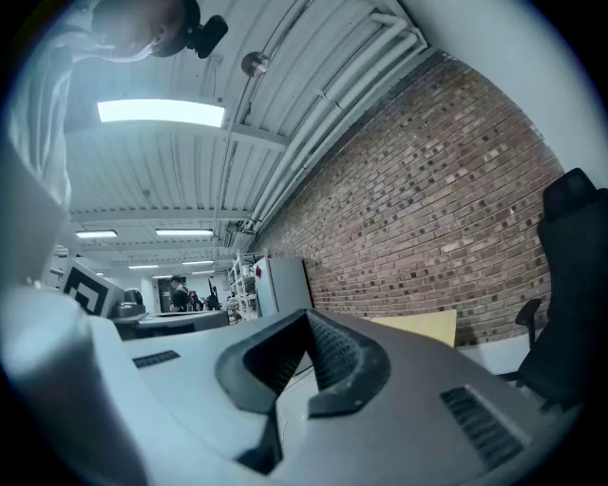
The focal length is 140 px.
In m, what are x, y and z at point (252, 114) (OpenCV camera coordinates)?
(-0.610, -1.415, 1.280)

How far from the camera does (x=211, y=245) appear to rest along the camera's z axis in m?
3.712

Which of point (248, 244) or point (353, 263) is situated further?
point (248, 244)

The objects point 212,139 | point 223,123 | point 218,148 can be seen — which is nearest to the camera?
point 223,123

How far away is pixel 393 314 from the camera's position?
1039 millimetres

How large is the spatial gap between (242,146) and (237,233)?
2.334 m

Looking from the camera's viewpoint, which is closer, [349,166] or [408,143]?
[408,143]

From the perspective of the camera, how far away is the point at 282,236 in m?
2.664

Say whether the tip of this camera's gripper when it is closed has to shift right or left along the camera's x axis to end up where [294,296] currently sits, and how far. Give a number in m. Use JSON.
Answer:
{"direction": "left", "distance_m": 0.143}

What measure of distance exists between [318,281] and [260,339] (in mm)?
1867

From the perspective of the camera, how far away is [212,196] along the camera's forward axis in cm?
236.2

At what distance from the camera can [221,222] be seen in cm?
334.9

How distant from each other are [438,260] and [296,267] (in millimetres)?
1600

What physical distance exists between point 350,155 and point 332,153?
0.281 m

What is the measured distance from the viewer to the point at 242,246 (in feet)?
14.115

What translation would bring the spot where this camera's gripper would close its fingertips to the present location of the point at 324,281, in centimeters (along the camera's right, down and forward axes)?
(24.6, 50.2, 165.5)

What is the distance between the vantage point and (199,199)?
7.632 ft

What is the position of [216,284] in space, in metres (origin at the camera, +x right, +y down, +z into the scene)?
(-2.918, 1.521, 4.107)

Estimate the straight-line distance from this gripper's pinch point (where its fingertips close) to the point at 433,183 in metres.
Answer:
1.226

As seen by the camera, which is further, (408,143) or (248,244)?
(248,244)

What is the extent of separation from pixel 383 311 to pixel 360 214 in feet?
3.061

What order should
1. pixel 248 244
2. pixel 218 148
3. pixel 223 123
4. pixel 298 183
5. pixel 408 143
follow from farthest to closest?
pixel 248 244
pixel 298 183
pixel 218 148
pixel 223 123
pixel 408 143

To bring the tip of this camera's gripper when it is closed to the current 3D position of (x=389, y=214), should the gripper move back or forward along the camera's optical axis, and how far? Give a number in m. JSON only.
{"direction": "forward", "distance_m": 0.979}

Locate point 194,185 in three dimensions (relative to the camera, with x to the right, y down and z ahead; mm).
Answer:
(-1864, -876, 1966)

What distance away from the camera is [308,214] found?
1.998 metres

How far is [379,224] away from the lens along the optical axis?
1166 mm

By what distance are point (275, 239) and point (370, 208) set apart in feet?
6.871
